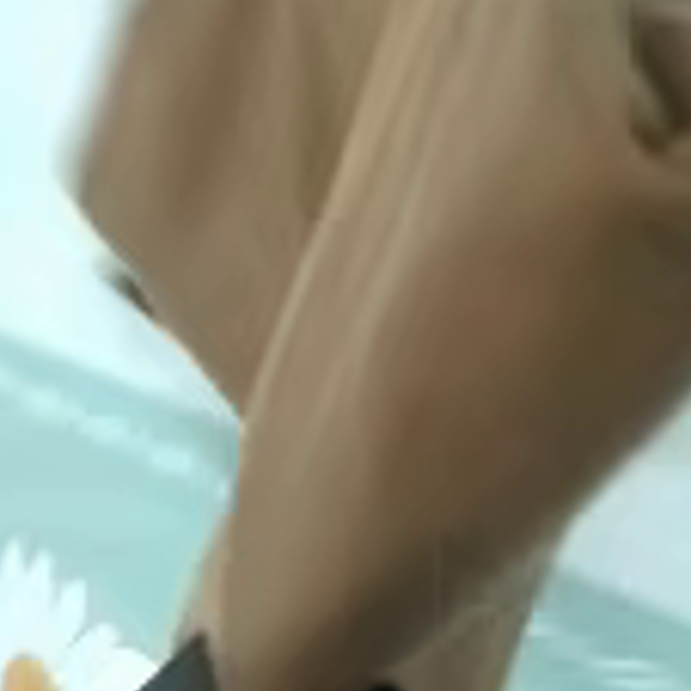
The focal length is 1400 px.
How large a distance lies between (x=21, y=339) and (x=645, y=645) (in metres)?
0.271

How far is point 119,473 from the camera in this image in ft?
1.616

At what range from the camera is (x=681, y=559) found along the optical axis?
34.7 centimetres

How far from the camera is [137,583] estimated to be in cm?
49.0

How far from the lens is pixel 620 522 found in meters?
0.357

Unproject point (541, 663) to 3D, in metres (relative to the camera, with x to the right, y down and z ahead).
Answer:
(0.052, 0.086, 0.378)

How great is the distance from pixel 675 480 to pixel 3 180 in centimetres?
29.1

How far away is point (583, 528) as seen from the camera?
36.5 cm

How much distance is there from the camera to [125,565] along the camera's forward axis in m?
0.495

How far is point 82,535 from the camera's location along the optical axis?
510 millimetres

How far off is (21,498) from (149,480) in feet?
0.256

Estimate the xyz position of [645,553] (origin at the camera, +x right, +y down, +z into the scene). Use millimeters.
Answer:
(74, 52, 354)

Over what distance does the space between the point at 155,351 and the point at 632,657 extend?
0.194 m

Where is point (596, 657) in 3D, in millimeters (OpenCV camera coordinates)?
(65, 81, 366)

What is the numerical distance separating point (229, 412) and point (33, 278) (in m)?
0.112

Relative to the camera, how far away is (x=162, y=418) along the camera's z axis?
0.474 meters

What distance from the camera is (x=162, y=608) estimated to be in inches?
18.97
